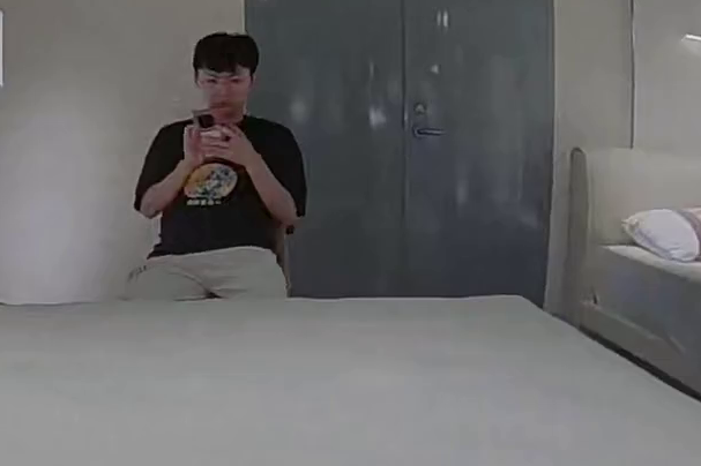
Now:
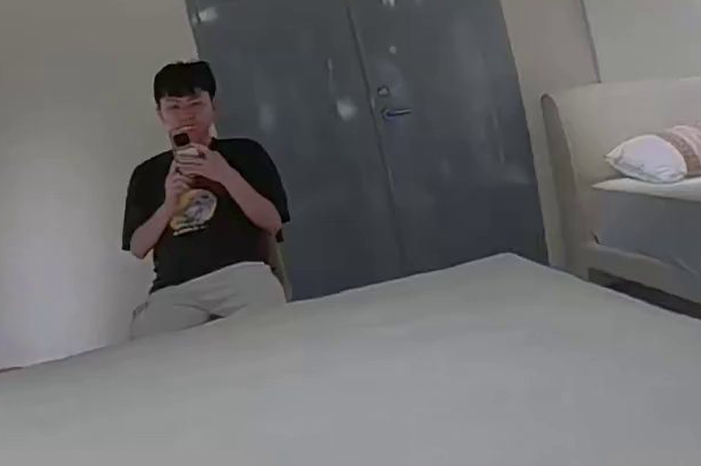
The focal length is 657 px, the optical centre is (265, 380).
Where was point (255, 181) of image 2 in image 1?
[277, 169]
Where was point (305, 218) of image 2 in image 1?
[318, 217]
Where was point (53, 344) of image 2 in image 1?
[42, 287]
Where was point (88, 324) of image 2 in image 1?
[81, 275]
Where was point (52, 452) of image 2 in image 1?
[33, 400]
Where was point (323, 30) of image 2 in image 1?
[374, 35]
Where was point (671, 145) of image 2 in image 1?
[688, 225]
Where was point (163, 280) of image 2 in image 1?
[165, 247]
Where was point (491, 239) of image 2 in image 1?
[497, 278]
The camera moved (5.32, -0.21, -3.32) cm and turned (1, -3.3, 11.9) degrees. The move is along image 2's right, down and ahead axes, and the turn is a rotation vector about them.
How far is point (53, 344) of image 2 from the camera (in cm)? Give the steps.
In image 1: (42, 287)
Lens distortion: too large to triangulate
Estimated depth ≈ 307.3 cm
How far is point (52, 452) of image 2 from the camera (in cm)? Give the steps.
In image 1: (33, 400)
Lens distortion: too large to triangulate
Estimated depth ≈ 89.3 cm
